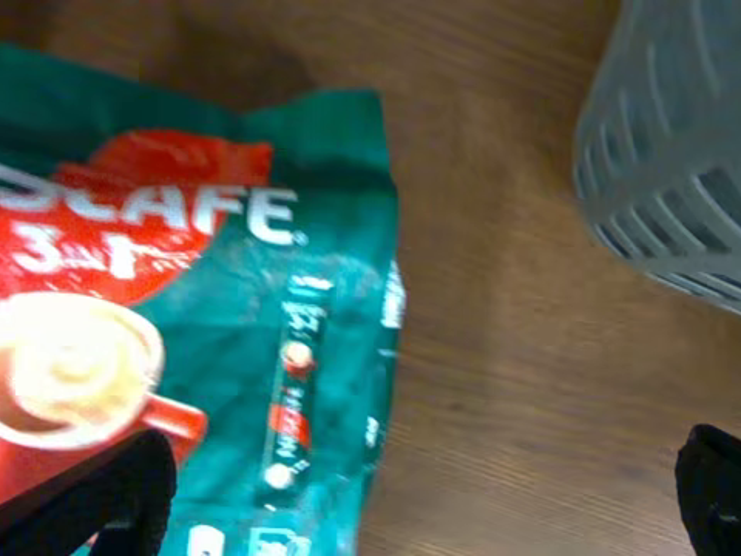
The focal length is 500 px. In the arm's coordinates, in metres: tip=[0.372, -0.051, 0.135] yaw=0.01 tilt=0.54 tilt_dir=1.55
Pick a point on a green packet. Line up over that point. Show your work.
Green packet: pixel (173, 292)
Where the gripper would land: (429, 376)
Gap right in the image ≈ -0.088 m
Gap up in the image ≈ 0.034 m
Image right, in the arm's axes = (cos(yaw), sin(yaw)) = (cos(0.01), sin(0.01)) = (1.000, 0.010)
Image up, in the arm's axes = (-sin(yaw), cos(yaw)) = (-0.010, 1.000)
Move = gap right × image right + gap up × image up = -0.088 × (1.000, 0.010) + 0.034 × (-0.010, 1.000) = (-0.088, 0.033) m
Goal = tip + move = (0.372, -0.051) + (-0.088, 0.033) = (0.284, -0.018) m
Distance to move = √((-0.088)² + 0.033²) = 0.094 m
Lined up before the move (within 0.02 m)? 0.094 ≥ 0.02, so no
